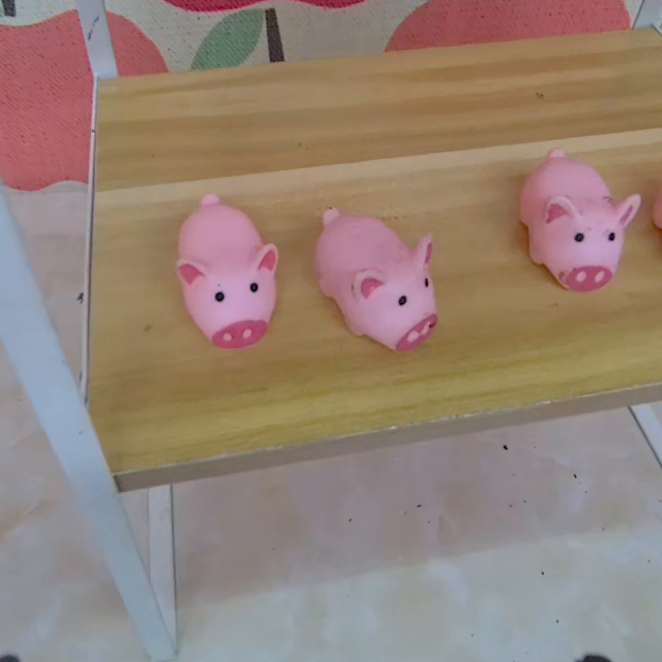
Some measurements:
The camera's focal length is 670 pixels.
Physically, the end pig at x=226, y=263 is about 0.044 metres in length.
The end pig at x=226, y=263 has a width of 0.031 metres.
